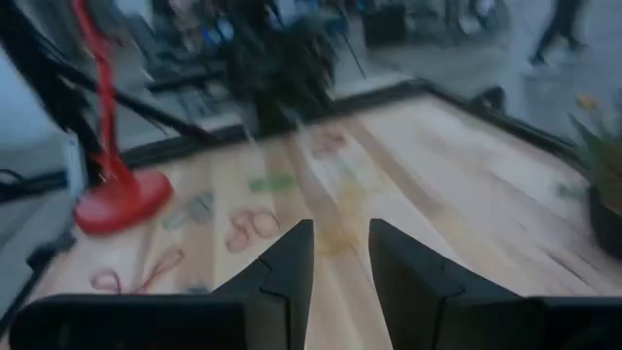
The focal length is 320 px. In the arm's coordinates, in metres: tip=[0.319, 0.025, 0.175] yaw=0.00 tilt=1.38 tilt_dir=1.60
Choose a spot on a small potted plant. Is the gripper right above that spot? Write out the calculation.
Small potted plant: at (599, 150)
Spot straight below the gripper: below the picture
Error right in the picture ≈ 0.249 m
Error up in the picture ≈ 0.181 m
Picture right, in the arm's axes = (cos(yaw), sin(yaw)) = (cos(0.00), sin(0.00)) = (1.000, 0.000)
Picture up, in the arm's axes = (-sin(yaw), cos(yaw)) = (0.000, 1.000)
Move = error right * picture right + error up * picture up = 0.249 * (1.000, 0.000) + 0.181 * (0.000, 1.000) = (0.249, 0.181) m
Target = tip + move = (0.319, 0.025) + (0.249, 0.181) = (0.568, 0.206) m
Distance to move = sqrt(0.249^2 + 0.181^2) = 0.308 m
Lined up (within 0.02 m)? 0.308 >= 0.02, so no
